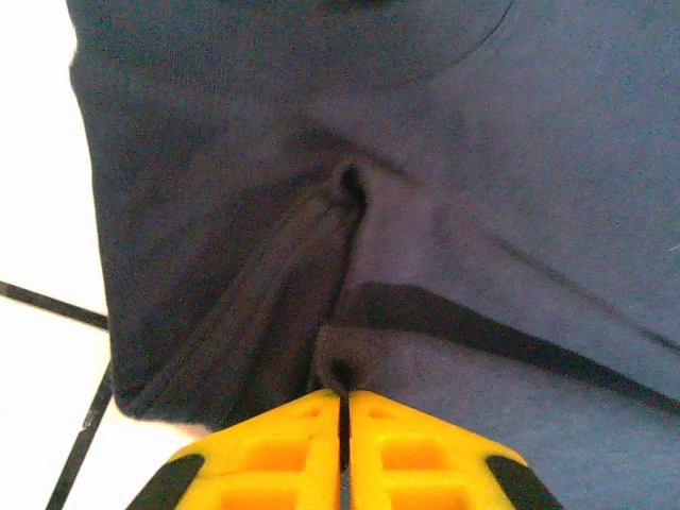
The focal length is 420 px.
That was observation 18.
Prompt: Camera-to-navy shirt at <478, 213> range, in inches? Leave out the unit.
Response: 5.4

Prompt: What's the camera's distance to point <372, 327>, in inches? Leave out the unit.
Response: 4.9

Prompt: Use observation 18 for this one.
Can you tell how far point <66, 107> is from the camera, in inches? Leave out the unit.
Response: 4.2

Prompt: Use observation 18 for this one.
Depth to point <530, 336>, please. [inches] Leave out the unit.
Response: 5.6

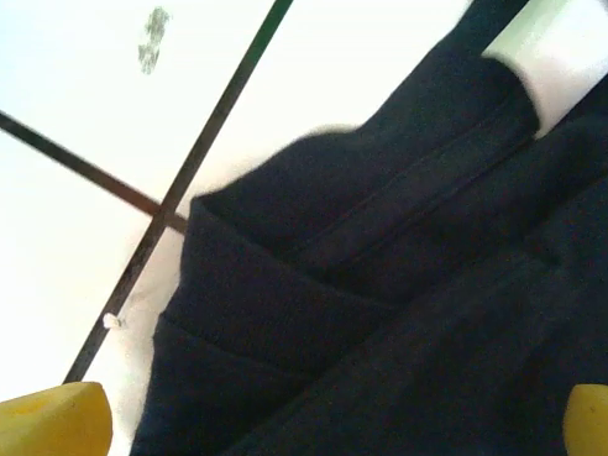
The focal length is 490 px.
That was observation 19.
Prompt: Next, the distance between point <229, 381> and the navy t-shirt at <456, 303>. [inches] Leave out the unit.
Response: 2.2

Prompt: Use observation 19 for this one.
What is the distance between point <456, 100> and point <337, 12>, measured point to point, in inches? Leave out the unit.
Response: 1.4

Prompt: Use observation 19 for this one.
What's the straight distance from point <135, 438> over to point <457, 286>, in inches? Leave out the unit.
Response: 3.3

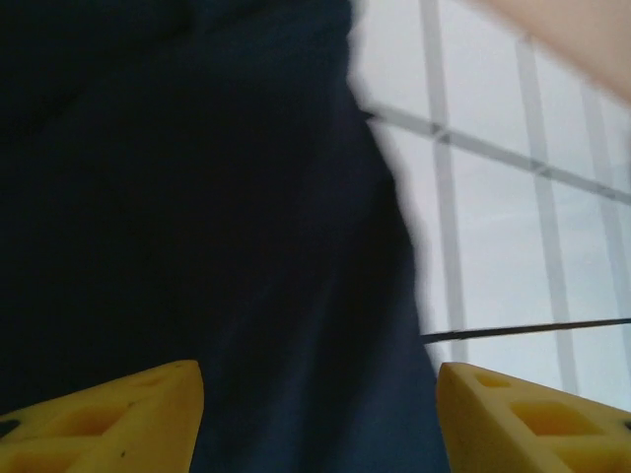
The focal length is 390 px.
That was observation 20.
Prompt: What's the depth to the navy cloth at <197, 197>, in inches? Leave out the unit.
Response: 4.7

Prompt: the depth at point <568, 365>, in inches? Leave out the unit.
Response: 8.9

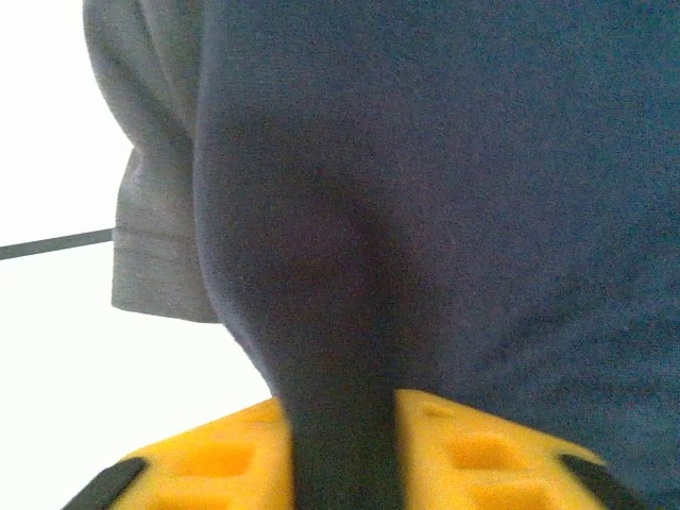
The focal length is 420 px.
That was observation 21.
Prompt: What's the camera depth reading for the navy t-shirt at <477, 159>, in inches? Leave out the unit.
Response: 4.0

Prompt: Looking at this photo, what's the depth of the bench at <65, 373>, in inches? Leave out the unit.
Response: 4.8

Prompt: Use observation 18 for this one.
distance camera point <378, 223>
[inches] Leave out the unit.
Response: 4.9

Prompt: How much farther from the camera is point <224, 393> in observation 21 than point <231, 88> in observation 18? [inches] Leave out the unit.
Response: 0.8

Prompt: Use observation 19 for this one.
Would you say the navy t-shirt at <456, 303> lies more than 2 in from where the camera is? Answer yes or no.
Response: Yes

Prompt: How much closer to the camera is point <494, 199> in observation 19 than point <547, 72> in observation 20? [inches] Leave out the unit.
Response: 6.4

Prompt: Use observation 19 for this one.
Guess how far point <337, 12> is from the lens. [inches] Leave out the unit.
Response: 4.6

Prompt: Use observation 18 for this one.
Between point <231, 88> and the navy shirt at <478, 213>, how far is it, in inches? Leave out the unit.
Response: 3.3

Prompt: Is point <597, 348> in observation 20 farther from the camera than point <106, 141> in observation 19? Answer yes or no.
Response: Yes

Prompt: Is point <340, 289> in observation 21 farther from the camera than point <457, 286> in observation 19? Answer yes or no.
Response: No

